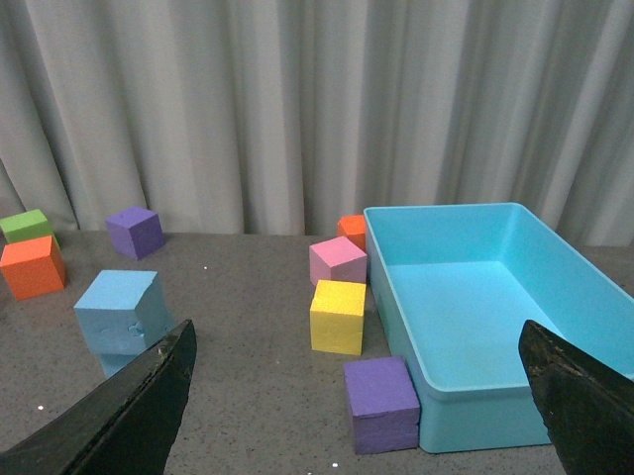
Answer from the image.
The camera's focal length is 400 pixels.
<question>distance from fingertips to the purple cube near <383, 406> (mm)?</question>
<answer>268</answer>
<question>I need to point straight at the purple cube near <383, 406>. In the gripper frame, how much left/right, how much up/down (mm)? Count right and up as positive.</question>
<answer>[48, -220]</answer>
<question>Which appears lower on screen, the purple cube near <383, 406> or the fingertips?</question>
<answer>the purple cube near <383, 406></answer>
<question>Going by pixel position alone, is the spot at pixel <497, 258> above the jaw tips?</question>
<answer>yes</answer>
